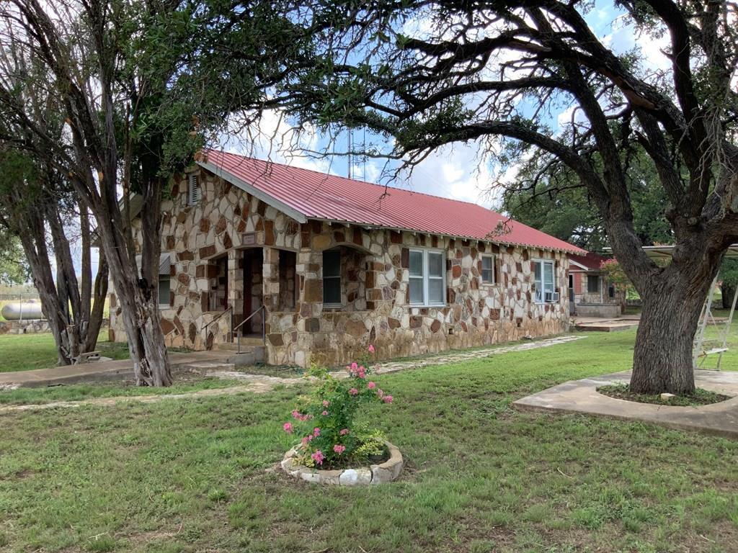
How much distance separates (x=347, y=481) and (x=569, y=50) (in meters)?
5.71

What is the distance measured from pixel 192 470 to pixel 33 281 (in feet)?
33.5

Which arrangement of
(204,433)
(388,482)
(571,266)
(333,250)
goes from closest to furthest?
(388,482) → (204,433) → (333,250) → (571,266)

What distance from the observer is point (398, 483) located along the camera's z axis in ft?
14.7

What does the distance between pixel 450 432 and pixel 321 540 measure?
274 centimetres

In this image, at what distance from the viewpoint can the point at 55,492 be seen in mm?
4344

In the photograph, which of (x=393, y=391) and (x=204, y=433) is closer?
(x=204, y=433)

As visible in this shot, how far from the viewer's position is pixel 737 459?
5.02m

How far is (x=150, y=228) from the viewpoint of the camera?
972cm

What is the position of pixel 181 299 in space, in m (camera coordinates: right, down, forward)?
(-4.84, 0.60, 14.60)

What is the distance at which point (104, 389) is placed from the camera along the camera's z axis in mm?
8945

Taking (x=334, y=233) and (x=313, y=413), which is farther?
(x=334, y=233)

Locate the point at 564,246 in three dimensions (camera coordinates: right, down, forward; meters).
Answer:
(7.43, -1.14, 21.52)

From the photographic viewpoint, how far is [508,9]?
701 cm

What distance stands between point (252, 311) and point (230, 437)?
29.3ft

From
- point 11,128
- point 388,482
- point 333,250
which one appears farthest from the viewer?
point 333,250

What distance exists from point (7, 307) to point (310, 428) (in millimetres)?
25955

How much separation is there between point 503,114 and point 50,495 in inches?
334

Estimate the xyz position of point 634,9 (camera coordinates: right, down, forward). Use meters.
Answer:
(3.86, -3.89, 8.23)

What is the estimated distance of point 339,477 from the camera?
4477 mm

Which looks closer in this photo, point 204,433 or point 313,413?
point 313,413

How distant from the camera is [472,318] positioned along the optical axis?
16.0 m

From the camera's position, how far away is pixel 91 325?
12.3 metres
